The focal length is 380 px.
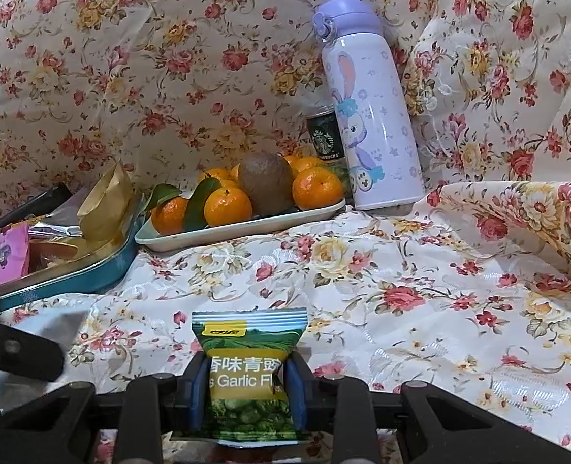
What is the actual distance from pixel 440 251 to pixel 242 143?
26.1 cm

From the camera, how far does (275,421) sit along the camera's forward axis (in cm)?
11.2

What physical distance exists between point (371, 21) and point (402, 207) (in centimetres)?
16.7

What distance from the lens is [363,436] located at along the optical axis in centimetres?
6.4

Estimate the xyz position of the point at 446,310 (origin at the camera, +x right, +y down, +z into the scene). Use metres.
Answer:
(0.086, 0.040, 0.185)

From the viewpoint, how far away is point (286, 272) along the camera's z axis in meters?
0.249

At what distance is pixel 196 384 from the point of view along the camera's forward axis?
0.100m

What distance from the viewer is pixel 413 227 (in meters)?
0.272

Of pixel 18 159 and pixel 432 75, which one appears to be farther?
pixel 18 159

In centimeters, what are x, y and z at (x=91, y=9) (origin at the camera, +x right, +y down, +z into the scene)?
(-19.1, -23.7, 30.5)

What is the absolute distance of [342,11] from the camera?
0.291 m

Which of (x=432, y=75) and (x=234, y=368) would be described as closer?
(x=234, y=368)

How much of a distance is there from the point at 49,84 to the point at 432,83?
0.392m

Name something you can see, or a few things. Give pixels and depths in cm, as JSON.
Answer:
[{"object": "green garlic pea packet", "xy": [248, 366], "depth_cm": 12.5}]

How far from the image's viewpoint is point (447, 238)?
254 millimetres

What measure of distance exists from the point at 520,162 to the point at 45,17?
0.459m

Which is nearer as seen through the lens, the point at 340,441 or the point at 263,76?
the point at 340,441

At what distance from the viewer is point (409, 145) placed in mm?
299
